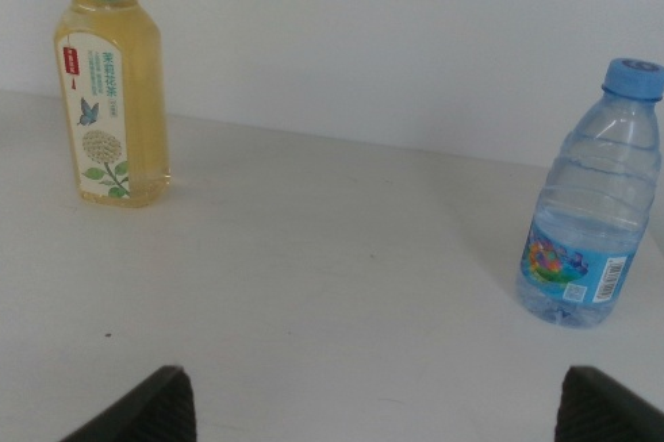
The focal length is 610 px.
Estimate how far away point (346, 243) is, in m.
0.47
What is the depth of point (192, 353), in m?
0.35
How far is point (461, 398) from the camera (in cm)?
34.0
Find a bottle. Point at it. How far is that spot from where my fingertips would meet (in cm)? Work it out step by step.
Where the fingertips would meet: at (381, 406), depth: about 11.9 cm
Bottle: at (595, 200), depth: about 35.9 cm
Ahead = object depth - fingertip depth = 35.9 - 11.9 = 24.0 cm
Right of the fingertips: about 13.8 cm
Down from the fingertips: about -5.7 cm
Distance = sqrt(ahead^2 + right^2 + down^2) = sqrt(24.0^2 + 13.8^2 + (-5.7)^2) = 28.3 cm
